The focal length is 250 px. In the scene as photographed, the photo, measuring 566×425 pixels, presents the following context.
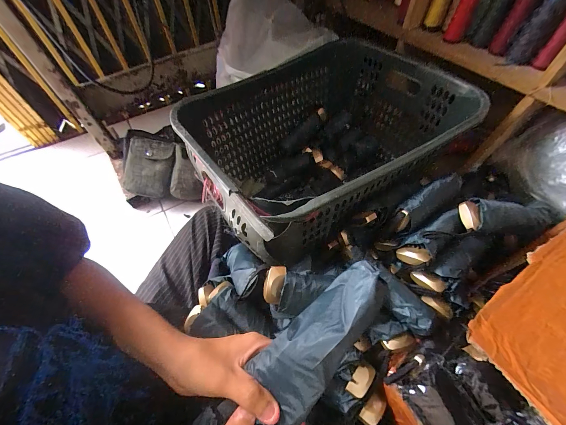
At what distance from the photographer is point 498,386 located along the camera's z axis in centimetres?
33.2

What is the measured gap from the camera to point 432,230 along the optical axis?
1.317ft

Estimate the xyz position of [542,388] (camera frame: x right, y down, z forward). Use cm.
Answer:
(23.9, 16.2, 23.3)

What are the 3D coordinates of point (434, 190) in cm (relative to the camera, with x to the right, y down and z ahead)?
(26.7, -3.9, 44.7)

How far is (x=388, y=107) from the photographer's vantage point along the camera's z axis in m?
0.682

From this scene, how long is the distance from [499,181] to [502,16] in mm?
372

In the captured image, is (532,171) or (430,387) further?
(532,171)

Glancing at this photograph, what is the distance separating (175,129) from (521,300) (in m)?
0.565

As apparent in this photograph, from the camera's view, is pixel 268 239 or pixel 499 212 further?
pixel 499 212

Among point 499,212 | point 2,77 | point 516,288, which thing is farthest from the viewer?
point 2,77

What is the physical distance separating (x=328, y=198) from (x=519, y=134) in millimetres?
609

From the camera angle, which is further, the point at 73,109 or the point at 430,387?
the point at 73,109

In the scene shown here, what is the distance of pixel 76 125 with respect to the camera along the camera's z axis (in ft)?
3.251

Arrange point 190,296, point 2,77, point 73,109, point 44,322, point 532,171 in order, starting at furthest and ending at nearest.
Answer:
point 2,77 → point 73,109 → point 532,171 → point 190,296 → point 44,322

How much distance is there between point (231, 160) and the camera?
26.78 inches

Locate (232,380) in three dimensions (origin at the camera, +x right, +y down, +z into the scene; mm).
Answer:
(-43, 142, 215)

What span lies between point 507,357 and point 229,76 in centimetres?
81.3

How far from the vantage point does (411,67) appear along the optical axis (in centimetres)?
60.0

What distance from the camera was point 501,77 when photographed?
536 mm

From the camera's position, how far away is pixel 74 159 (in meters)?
0.924

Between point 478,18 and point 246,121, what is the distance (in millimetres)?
576

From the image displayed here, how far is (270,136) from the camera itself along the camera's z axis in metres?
0.732

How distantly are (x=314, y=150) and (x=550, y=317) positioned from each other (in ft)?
1.947
